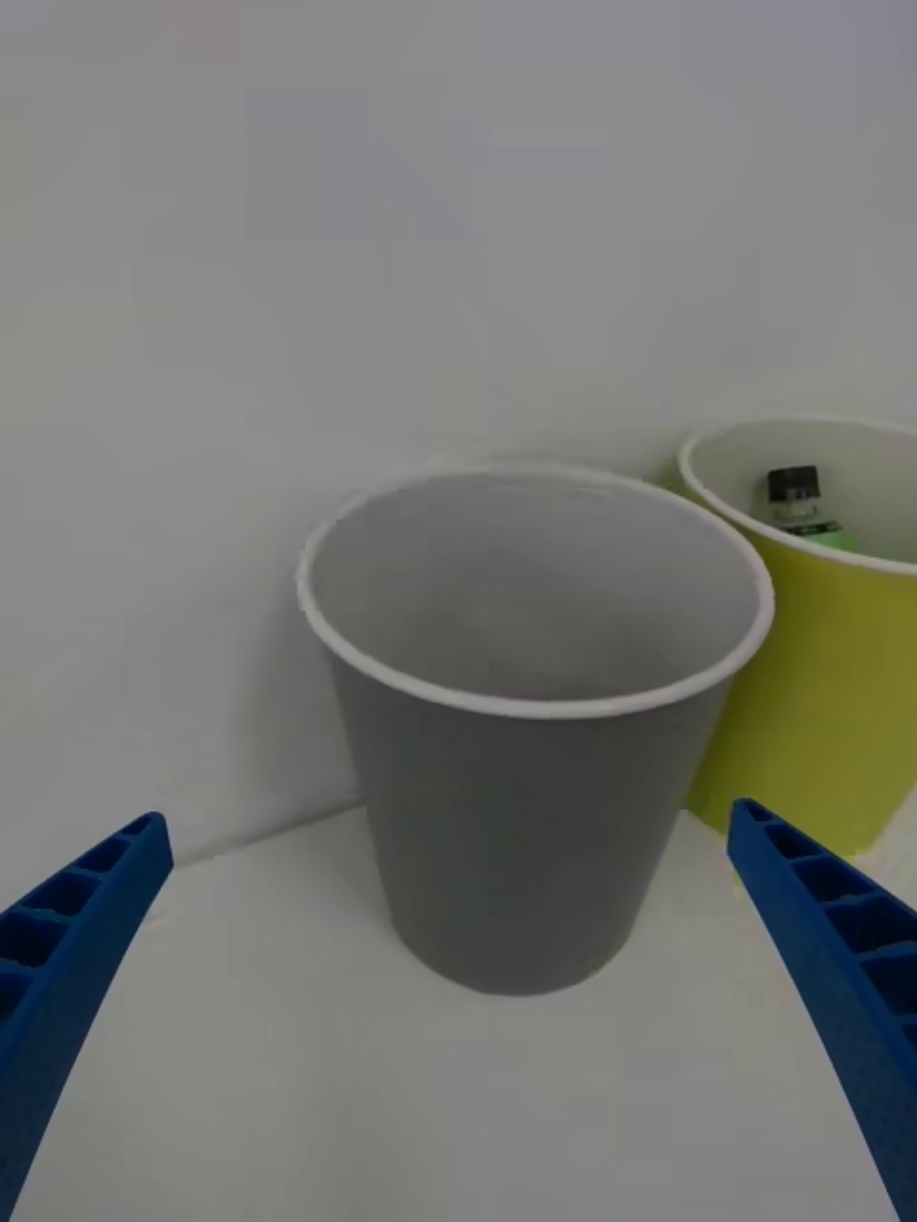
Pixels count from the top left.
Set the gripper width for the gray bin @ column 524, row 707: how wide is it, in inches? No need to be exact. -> Roughly 7in.
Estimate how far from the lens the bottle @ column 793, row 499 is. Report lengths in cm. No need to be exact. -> 50cm from the camera.
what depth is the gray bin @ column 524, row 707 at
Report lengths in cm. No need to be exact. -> 26cm or so.
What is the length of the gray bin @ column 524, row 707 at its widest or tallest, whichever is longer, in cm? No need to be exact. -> It comes to about 26cm.
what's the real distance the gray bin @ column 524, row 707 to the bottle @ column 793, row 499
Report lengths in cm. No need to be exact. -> roughly 34cm
